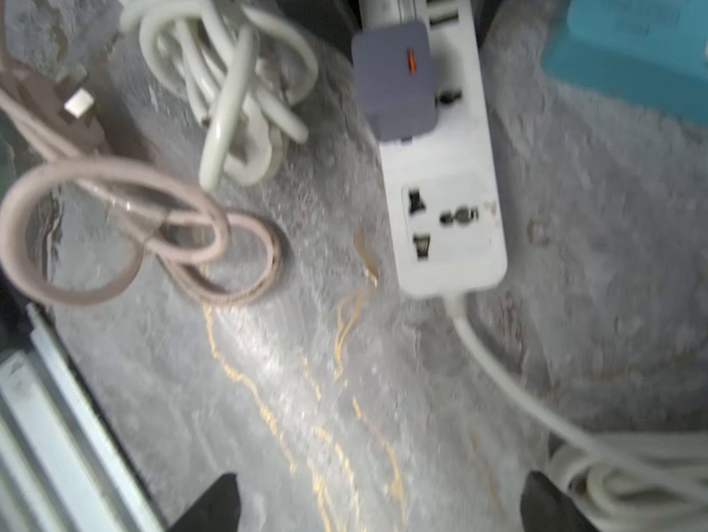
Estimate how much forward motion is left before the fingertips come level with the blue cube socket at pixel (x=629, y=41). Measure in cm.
13.3 centimeters
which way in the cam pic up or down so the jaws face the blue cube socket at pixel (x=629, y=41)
Up
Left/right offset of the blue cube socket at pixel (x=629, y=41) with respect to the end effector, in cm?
Right 10.8 centimeters
